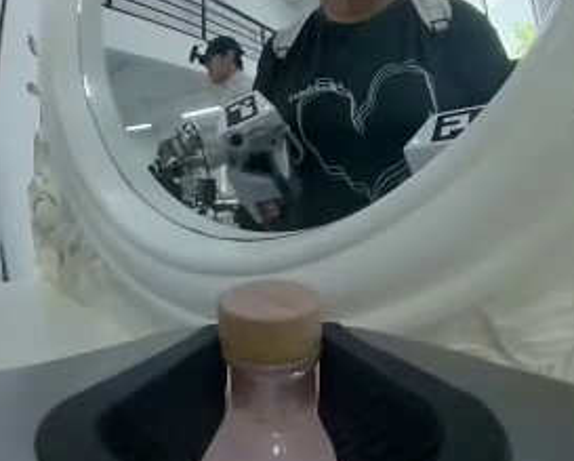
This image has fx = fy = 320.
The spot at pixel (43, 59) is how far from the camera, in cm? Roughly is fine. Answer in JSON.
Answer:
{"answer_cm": 26}
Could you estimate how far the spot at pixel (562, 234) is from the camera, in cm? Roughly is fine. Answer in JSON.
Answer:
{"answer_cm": 9}
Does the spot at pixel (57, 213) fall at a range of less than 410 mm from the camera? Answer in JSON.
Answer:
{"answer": true}
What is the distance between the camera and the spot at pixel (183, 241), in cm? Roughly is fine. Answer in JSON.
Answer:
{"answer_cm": 19}
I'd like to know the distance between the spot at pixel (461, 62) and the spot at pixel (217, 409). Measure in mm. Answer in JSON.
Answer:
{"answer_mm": 499}
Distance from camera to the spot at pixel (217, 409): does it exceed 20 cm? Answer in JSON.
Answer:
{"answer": false}
